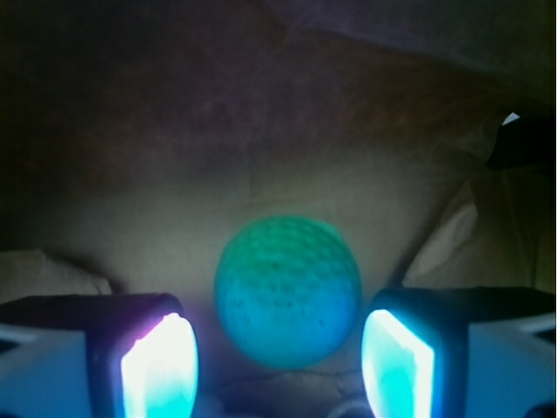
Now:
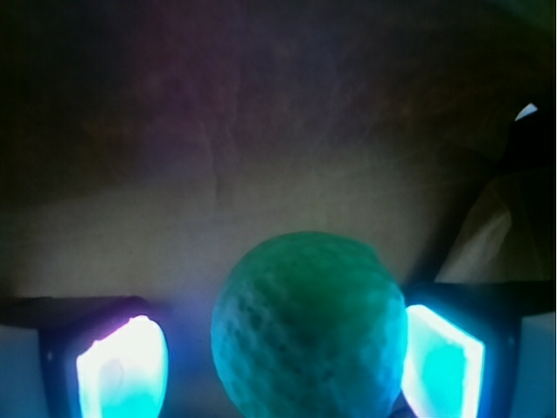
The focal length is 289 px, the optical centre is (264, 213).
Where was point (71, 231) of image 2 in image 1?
[145, 216]
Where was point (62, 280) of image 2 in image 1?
[139, 252]
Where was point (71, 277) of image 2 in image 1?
[146, 250]
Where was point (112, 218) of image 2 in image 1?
[174, 206]
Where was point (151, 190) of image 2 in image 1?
[203, 186]
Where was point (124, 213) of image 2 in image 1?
[183, 203]
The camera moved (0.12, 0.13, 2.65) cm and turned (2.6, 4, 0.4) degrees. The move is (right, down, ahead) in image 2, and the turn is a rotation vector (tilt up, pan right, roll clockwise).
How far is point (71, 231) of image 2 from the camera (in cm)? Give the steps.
Match in image 1: (145, 216)
Lens distortion: too large to triangulate
Estimated depth ≈ 7.7 cm
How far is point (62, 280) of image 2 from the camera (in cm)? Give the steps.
Match in image 1: (139, 252)
Lens distortion: too large to triangulate
Estimated depth ≈ 7.4 cm
